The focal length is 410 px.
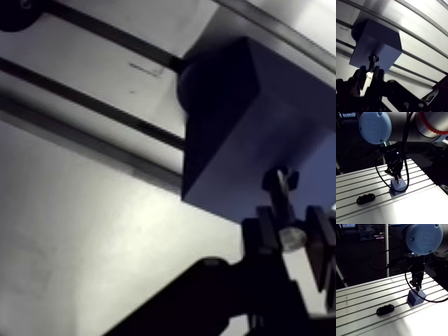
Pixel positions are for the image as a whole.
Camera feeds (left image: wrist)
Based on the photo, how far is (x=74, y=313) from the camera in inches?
15.63

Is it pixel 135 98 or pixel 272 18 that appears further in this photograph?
pixel 135 98

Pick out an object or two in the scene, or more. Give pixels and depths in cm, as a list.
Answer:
- blue-grey block [263,133]: 18.0 cm
- small dark bolt [279,186]: 18.5 cm

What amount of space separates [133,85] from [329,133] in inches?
4.90

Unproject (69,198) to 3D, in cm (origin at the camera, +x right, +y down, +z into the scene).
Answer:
(-7.4, 2.2, 29.5)

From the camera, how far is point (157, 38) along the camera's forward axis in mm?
228

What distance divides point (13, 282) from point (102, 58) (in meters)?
0.250

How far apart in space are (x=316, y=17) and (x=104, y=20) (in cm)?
12.2

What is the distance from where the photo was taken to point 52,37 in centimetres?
23.1

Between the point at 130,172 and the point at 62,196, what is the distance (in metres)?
0.058

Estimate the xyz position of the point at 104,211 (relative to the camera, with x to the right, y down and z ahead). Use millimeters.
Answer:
(-48, 33, 301)

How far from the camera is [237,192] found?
20.2 centimetres

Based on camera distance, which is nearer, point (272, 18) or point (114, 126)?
point (272, 18)

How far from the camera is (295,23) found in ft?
0.701

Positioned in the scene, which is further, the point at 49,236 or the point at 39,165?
the point at 49,236

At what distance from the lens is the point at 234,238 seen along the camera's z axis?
0.313m

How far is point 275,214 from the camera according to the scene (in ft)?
0.540

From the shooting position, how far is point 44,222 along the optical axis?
31.3 centimetres
